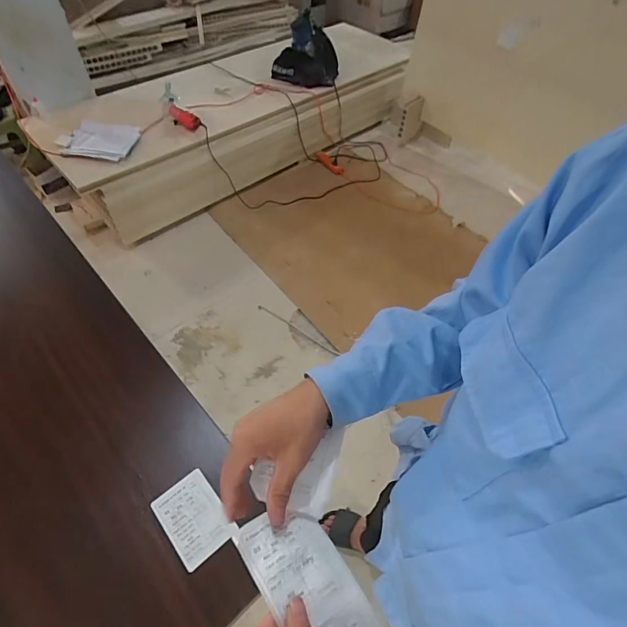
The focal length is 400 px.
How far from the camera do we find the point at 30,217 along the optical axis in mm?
880

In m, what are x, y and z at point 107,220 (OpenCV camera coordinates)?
(-1.125, -0.508, 2.188)

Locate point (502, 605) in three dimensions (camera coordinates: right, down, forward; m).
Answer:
(0.124, 0.192, 0.262)

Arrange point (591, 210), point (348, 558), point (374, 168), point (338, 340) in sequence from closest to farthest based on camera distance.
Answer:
point (591, 210), point (348, 558), point (338, 340), point (374, 168)

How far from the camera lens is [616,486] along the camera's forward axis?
207mm

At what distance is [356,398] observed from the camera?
40.4 centimetres

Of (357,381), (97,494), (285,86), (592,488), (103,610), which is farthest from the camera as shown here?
(285,86)

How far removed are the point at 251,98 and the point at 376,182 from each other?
0.876m

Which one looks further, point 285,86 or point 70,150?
point 285,86

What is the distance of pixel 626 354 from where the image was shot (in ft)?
0.720

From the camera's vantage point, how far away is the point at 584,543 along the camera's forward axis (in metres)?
0.220

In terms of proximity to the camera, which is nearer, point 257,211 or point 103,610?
point 103,610

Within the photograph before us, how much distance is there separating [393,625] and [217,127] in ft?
7.926

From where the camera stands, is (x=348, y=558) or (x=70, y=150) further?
(x=70, y=150)

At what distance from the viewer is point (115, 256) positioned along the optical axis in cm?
200.2

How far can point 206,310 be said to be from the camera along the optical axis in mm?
1795

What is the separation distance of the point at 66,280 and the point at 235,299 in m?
1.095

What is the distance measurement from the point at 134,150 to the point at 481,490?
241.5 centimetres

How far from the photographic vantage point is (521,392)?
0.279 meters

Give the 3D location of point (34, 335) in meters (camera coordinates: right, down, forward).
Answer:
(-0.505, 0.039, 0.723)

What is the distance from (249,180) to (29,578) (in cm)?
212.5

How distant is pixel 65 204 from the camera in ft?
7.234

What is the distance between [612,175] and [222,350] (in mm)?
1582
